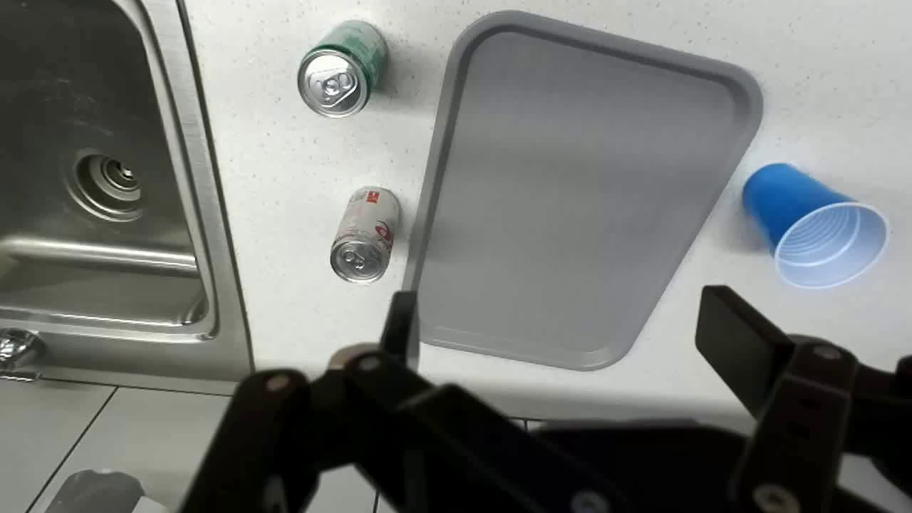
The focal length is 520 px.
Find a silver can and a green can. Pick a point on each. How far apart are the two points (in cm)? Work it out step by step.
Silver can: at (365, 236), depth: about 48.8 cm
Green can: at (345, 67), depth: about 39.4 cm
Gap in the image plane: about 12.5 cm
Depth gap = 48.8 - 39.4 = 9.4 cm
Distance = sqrt(gap in the image plane^2 + depth gap^2) = sqrt(12.5^2 + 9.4^2) = 15.6 cm
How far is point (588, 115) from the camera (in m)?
0.511
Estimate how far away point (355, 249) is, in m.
0.488
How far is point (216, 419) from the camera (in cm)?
74.1
